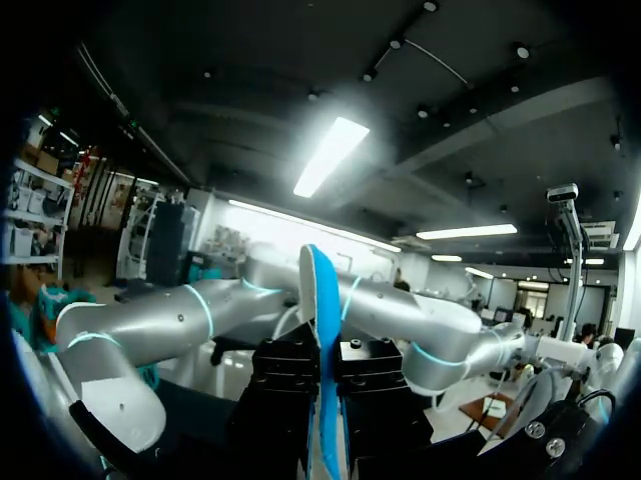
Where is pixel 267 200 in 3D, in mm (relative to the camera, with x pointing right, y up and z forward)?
(-1447, 1115, 5005)

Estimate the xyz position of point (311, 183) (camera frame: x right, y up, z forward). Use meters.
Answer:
(-0.207, 0.878, 2.897)

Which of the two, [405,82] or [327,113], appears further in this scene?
[327,113]

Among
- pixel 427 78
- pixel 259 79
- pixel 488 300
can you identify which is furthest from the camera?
pixel 488 300

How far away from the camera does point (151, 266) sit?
1.343 meters

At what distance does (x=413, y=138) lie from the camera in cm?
228.6

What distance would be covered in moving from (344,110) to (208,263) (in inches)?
88.56

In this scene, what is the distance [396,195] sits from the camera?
366.7cm

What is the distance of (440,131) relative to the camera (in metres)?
1.803

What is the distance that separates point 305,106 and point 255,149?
1.507m

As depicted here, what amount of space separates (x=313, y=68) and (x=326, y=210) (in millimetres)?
3652

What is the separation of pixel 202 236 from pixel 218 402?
527.3 centimetres

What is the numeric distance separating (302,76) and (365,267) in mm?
4500

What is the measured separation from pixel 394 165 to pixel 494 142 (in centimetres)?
146.8

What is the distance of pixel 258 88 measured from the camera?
196.3 cm

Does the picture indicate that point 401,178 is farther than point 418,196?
No

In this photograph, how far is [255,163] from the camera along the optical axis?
3.857 meters

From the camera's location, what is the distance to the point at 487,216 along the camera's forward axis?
3345mm

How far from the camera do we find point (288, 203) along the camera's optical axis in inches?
199.52

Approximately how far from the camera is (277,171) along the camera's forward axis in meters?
4.031

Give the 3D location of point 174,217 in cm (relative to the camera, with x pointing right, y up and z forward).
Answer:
(-127.2, 23.7, 143.1)

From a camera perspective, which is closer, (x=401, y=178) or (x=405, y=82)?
(x=405, y=82)

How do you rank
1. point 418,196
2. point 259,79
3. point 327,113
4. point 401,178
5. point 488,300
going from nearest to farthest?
point 259,79
point 327,113
point 401,178
point 418,196
point 488,300
